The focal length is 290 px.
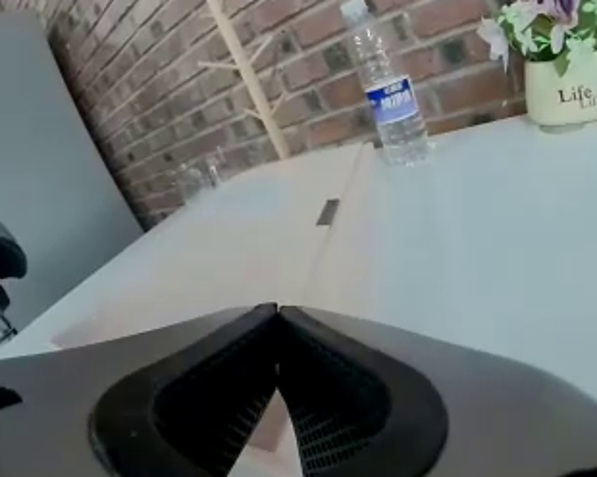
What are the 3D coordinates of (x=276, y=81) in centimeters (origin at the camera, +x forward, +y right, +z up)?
(47.7, -3.8, 28.6)

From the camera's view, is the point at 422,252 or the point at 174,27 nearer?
the point at 422,252

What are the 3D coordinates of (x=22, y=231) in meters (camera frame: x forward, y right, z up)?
(0.589, -0.721, -0.027)

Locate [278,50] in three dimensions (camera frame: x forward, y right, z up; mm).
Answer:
(436, -32, 326)

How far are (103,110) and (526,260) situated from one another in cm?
104.9

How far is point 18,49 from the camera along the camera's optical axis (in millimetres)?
498

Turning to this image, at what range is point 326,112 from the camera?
0.48m

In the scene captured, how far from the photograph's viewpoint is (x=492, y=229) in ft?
0.75

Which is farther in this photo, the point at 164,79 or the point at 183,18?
the point at 164,79

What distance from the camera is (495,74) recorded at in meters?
0.34

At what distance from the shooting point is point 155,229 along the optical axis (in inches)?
23.62

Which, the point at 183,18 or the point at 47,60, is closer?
the point at 183,18

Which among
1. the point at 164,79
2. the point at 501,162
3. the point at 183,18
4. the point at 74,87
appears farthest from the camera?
the point at 74,87

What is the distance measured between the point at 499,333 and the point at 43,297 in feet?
3.07

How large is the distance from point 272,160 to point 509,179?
447mm

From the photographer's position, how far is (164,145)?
714 millimetres

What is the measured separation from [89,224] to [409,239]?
874 millimetres

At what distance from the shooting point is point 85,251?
74.7 cm

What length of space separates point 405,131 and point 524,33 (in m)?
0.18

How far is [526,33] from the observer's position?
0.692 ft

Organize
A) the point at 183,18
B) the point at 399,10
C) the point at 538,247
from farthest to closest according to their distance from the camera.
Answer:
the point at 183,18 > the point at 399,10 > the point at 538,247

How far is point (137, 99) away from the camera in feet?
2.13

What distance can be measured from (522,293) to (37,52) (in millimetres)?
1149
